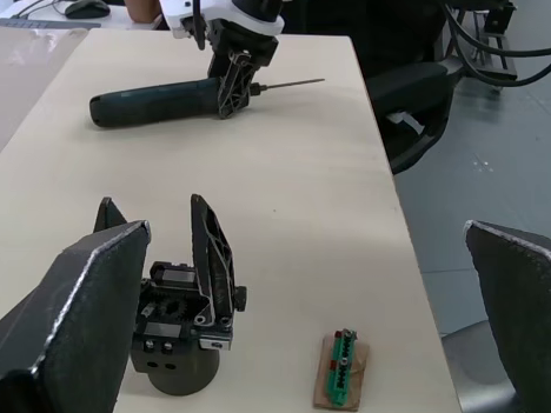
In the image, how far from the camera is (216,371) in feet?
0.946

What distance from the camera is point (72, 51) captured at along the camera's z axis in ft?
2.046

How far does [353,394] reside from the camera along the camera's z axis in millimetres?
281

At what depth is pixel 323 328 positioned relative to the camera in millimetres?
319

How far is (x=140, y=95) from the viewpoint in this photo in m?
0.475

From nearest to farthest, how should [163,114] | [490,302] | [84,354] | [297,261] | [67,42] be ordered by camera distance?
[84,354] → [490,302] → [297,261] → [163,114] → [67,42]

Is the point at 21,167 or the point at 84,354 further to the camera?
the point at 21,167

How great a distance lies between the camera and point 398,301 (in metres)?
0.336

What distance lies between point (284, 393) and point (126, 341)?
0.220 metres

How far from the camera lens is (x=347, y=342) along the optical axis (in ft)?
0.976

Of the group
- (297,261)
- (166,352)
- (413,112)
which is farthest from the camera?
(413,112)

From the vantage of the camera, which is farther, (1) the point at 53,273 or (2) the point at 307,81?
(2) the point at 307,81

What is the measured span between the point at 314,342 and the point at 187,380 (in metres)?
0.088

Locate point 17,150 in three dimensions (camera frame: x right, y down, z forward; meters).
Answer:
(-0.259, -0.057, 0.458)

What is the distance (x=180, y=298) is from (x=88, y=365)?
19.6cm

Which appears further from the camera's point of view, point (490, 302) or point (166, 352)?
point (166, 352)

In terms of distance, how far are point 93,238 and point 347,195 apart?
0.354 metres

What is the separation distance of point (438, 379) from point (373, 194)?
0.180 m

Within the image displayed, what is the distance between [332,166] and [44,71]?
392 mm

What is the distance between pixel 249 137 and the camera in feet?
1.590

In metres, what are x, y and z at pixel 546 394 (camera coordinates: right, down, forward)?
(0.044, 0.031, 0.075)

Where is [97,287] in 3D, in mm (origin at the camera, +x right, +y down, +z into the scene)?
(-28, 13, 72)

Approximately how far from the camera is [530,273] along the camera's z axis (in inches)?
2.99
